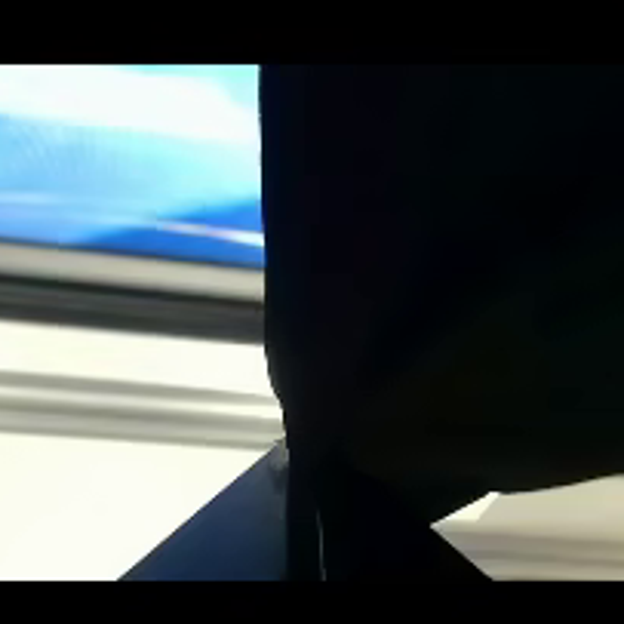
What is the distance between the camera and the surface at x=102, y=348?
11.5 in
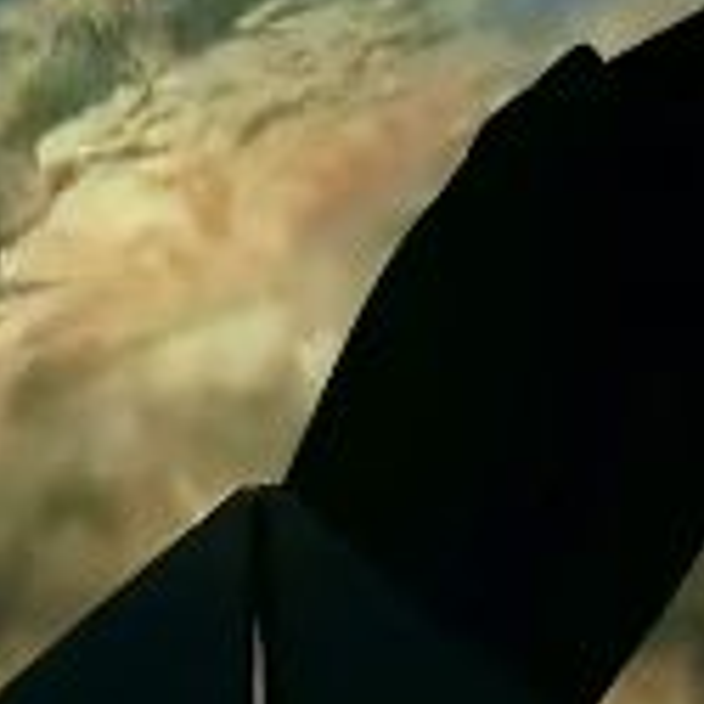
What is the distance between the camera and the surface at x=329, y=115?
18.5 in
